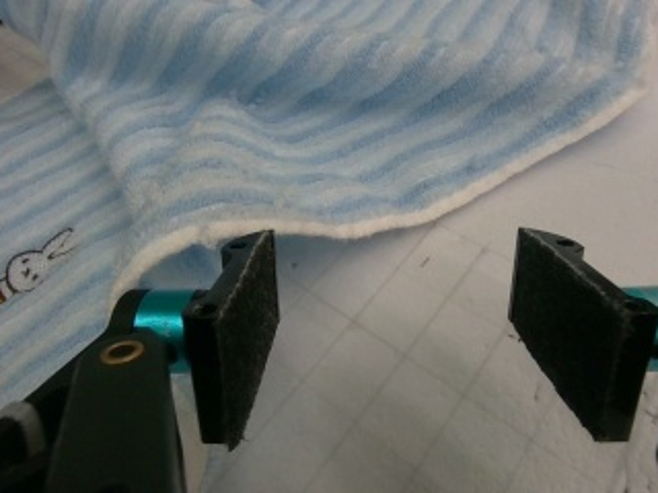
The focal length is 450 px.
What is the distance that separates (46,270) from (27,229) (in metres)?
0.03

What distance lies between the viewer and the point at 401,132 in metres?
0.19

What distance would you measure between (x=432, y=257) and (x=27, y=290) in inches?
5.64

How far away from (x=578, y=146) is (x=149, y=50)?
183mm

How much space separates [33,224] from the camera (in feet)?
0.60

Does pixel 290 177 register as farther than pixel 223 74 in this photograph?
No

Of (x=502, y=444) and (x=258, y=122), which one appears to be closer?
(x=502, y=444)

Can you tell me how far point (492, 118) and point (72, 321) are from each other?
0.17 metres

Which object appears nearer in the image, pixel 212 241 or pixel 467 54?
pixel 212 241

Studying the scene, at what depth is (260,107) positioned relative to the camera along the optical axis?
196 millimetres

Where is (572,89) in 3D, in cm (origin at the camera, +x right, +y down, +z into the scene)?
(10.0, -6.4, 17.7)

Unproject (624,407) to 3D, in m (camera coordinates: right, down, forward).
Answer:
(0.047, 0.026, 0.069)

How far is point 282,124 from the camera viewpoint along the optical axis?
7.62 inches

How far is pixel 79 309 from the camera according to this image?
0.15 m

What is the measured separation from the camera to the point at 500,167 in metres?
0.17

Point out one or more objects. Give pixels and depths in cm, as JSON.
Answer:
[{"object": "towel", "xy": [325, 101], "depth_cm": 19.0}]

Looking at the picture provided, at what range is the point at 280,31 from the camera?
18.2 centimetres

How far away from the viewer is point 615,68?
7.58 inches
